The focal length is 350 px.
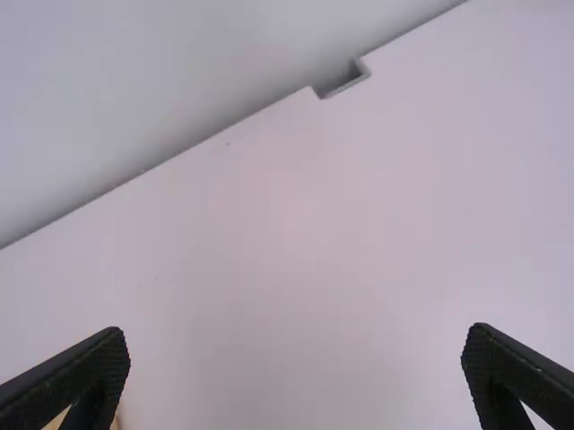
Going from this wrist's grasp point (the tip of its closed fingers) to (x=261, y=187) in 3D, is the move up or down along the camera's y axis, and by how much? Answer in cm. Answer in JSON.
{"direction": "up", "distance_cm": 6.7}

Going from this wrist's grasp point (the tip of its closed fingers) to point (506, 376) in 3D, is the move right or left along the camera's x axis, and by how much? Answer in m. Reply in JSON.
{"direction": "right", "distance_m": 0.046}

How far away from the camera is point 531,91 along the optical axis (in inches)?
13.85

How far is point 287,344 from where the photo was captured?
1.025 feet

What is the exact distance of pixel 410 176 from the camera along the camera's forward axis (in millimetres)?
347

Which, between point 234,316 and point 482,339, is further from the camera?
point 234,316

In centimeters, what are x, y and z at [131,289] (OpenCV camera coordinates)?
(-17.1, 7.5, 36.4)

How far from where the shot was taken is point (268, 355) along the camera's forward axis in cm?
31.2

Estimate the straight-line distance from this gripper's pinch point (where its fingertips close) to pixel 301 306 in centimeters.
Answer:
23.2

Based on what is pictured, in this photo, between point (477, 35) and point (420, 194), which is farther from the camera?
point (477, 35)

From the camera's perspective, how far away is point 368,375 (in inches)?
11.41

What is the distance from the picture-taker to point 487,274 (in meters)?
0.299

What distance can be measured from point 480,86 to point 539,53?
72 millimetres

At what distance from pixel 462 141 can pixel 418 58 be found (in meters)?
0.118

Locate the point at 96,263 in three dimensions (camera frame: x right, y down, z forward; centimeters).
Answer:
(-22.0, 5.0, 38.5)

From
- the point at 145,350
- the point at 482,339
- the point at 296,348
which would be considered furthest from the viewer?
the point at 145,350

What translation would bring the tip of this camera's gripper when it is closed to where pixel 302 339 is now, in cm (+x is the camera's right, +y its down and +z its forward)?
(0.7, 7.4, 21.6)

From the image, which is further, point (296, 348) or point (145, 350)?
point (145, 350)

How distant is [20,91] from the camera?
0.306m

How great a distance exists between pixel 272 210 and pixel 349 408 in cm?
19.5

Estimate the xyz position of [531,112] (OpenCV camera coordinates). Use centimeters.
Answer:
(23.5, -10.5, 34.4)

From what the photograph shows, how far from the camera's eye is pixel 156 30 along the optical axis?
31.2 centimetres

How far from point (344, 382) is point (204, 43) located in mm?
338

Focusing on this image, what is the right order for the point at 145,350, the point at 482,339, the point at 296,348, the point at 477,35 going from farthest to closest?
the point at 477,35 → the point at 145,350 → the point at 296,348 → the point at 482,339

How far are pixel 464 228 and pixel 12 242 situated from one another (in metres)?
0.538

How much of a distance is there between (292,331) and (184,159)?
235mm

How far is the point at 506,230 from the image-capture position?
30.9 cm
